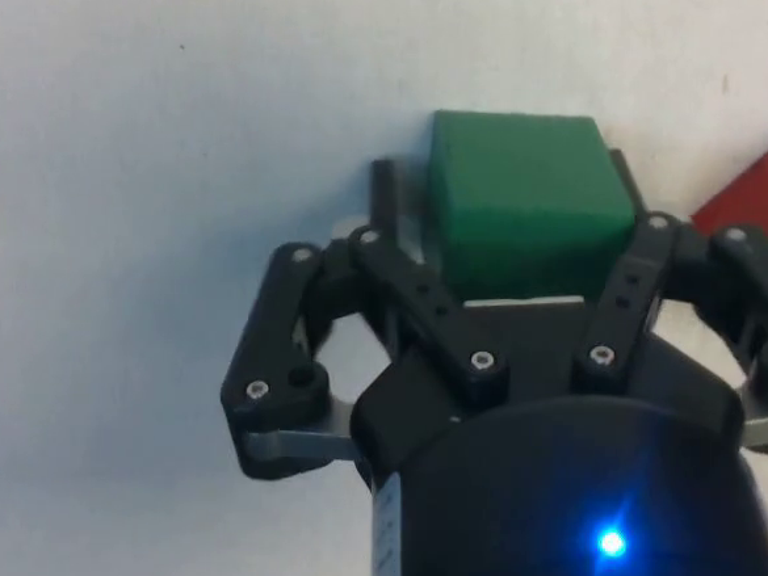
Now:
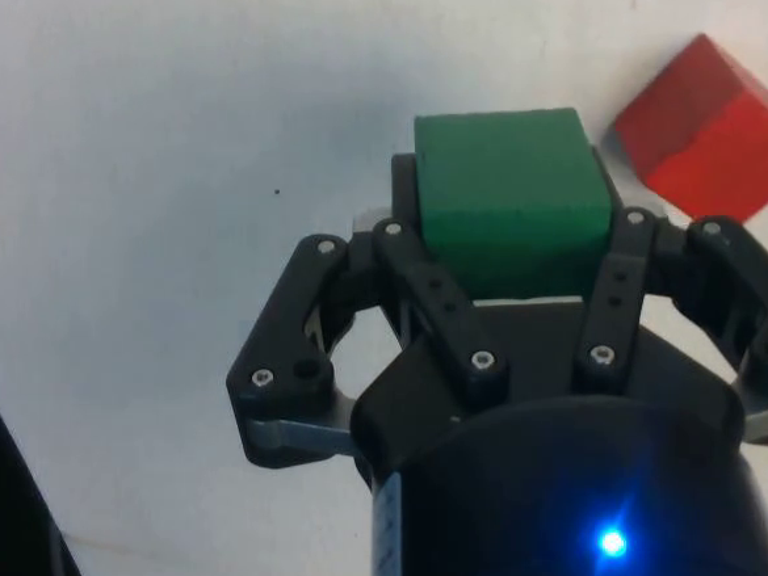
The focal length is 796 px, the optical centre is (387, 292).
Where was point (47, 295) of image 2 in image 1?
out of view
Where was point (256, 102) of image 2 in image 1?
[236, 202]
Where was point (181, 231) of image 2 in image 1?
[142, 346]
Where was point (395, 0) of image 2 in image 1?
[419, 82]
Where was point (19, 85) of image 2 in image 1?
out of view
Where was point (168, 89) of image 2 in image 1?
[122, 187]
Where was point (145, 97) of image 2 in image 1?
[91, 197]
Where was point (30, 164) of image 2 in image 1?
out of view
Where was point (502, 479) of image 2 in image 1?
on the gripper
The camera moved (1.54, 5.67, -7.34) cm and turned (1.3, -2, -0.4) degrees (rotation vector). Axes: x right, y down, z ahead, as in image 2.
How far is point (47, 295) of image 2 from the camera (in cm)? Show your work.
Match in image 1: out of view, so can't triangulate
Depth by eye ≈ 41.4 cm
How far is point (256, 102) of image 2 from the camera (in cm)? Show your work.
Match in image 1: (236, 202)
Lens distortion: small
Corrected for the turn = (236, 202) rotated by (-1.3, 2, 0.4) degrees = (265, 220)
Disparity in y = 220 - 102 = 118 px
Pixels from centre = 220 - 292 = -72 px
Depth = (focal length * move down - pixels from centre * move ahead) / disparity = (796 * 5.67 - (-72) * (-7.34)) / 118 = (4513.32 - 528.48) / 118 = 3984.84 / 118 = 33.8 cm
